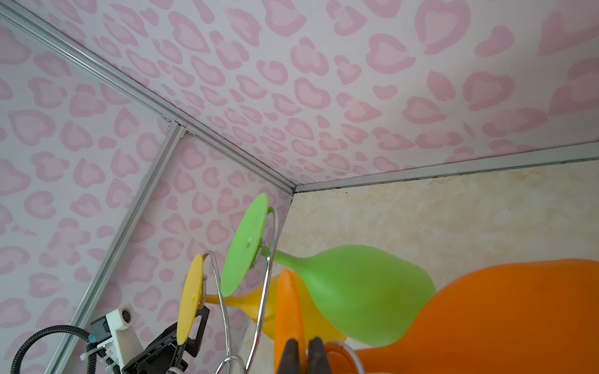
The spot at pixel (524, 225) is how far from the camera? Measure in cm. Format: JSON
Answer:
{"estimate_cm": 35.2}
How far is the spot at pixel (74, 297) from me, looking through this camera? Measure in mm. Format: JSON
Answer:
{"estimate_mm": 605}
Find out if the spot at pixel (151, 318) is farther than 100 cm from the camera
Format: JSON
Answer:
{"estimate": false}
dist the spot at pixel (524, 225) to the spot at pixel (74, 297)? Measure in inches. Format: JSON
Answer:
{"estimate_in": 35.1}
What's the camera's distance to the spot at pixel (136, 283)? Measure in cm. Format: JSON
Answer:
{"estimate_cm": 67.6}
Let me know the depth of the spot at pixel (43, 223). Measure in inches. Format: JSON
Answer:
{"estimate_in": 23.1}
